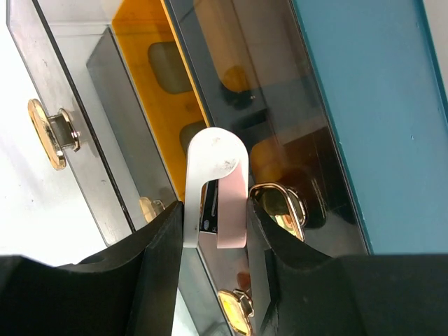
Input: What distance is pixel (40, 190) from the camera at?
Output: 24.2 cm
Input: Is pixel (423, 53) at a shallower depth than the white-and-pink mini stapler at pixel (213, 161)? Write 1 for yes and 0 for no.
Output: 0
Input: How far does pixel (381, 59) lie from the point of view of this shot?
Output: 17.8 cm
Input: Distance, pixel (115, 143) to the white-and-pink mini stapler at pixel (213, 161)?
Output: 18.9 cm
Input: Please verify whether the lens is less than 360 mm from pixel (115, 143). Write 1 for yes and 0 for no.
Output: 1
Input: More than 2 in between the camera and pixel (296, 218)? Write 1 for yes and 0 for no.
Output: 1
